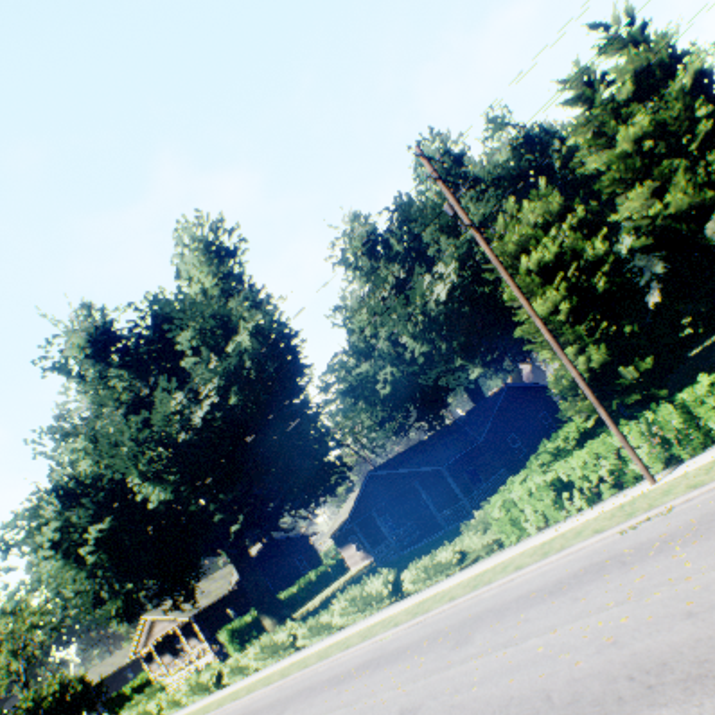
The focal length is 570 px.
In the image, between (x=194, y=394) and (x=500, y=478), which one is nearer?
(x=194, y=394)

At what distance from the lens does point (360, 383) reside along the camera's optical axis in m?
51.1

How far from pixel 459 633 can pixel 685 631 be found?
736 cm

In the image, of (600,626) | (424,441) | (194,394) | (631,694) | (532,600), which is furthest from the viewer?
(424,441)

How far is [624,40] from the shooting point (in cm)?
4481

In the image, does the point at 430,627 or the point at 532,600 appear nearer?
the point at 532,600

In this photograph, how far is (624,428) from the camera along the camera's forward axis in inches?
656

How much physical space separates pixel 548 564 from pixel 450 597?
415 cm

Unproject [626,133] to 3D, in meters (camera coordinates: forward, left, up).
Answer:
(42.65, -19.34, 15.71)

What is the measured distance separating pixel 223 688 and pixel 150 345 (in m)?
19.6

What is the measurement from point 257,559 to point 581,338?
36.6m

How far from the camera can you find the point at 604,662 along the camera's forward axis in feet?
26.4

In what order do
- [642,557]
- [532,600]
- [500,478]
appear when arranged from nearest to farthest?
[642,557] < [532,600] < [500,478]

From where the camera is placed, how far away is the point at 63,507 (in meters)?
30.0

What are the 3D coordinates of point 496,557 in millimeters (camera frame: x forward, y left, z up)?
(18747, -4775, -6907)

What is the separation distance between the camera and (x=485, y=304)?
46.0 meters

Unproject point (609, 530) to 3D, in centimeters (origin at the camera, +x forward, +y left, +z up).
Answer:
(1380, -639, -442)

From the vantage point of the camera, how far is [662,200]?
4464cm

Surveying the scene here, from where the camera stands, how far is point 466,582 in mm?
17992

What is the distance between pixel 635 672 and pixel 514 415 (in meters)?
33.4

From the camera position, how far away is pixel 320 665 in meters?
20.2

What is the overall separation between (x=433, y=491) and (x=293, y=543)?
20.5 meters
